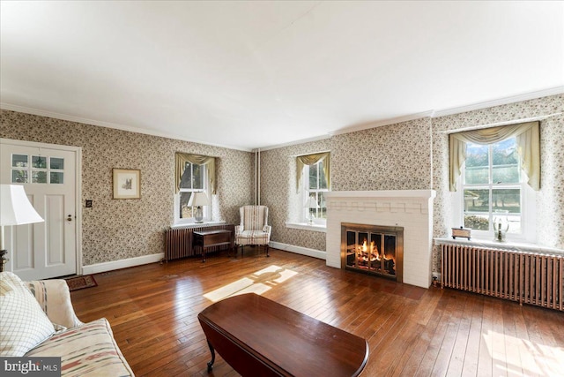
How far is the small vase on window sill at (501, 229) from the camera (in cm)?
328.9
